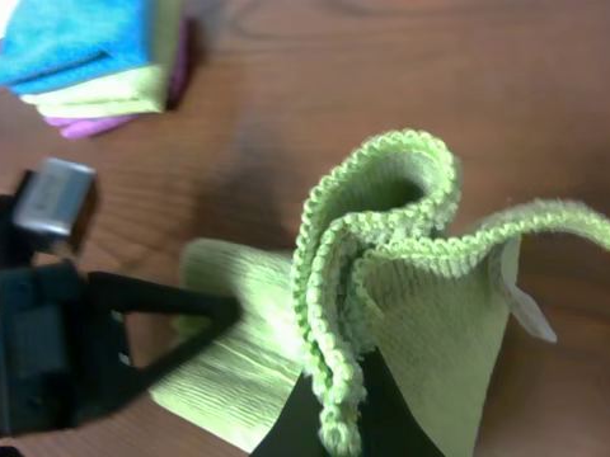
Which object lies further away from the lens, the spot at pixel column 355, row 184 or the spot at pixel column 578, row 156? The spot at pixel column 578, row 156
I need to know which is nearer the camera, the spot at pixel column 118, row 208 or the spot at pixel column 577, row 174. The spot at pixel column 577, row 174
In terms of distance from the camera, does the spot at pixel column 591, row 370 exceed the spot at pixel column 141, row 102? No
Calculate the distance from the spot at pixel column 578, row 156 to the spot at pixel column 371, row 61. Approx. 6.1 inches
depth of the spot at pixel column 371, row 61 Approx. 11.4 inches
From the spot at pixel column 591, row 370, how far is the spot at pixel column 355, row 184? Approx. 5.5 inches
